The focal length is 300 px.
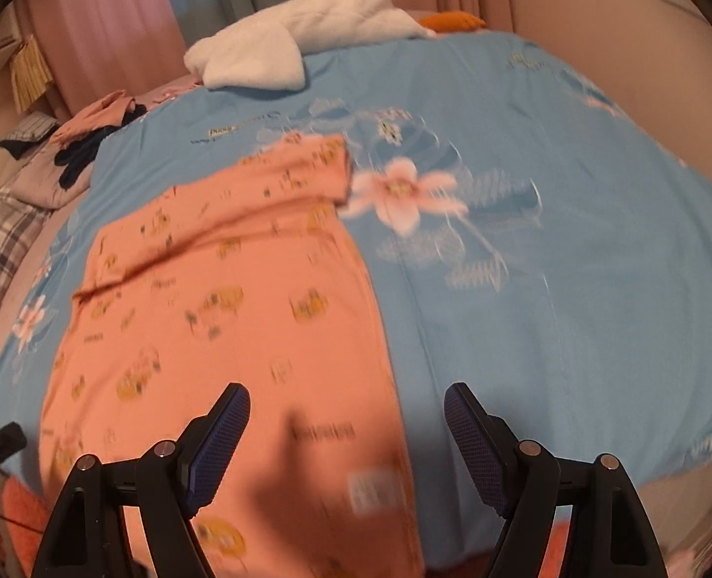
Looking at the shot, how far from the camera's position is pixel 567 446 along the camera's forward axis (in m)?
0.11

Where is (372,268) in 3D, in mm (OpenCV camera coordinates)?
(11, -14, 205)

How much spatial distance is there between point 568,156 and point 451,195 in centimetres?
17.5

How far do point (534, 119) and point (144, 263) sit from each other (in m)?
0.50

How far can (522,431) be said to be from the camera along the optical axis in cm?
12.5

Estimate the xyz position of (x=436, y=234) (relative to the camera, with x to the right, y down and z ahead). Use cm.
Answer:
(5.8, -4.0, 21.4)

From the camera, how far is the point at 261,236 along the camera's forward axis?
24.7cm

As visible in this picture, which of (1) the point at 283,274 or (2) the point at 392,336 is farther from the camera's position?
(1) the point at 283,274

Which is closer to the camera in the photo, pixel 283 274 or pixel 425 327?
pixel 425 327

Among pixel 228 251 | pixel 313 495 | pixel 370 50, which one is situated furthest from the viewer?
pixel 370 50

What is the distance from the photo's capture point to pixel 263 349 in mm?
179

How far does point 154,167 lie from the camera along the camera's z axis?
439 mm

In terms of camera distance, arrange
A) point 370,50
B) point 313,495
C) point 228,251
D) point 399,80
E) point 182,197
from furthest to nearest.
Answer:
point 370,50
point 399,80
point 182,197
point 228,251
point 313,495

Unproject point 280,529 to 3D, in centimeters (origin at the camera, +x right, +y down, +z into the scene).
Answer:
(-3.8, 12.0, 11.5)

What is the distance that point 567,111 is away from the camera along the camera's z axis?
0.33 m

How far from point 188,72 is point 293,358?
1.56m

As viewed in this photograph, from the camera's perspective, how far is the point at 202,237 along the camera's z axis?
261 mm

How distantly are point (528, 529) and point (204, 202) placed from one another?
0.37m

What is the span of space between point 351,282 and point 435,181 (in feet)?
0.44

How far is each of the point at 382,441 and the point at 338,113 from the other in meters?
0.42

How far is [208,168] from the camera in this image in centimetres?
38.5

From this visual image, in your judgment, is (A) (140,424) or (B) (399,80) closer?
(A) (140,424)

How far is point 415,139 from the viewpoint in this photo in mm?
310
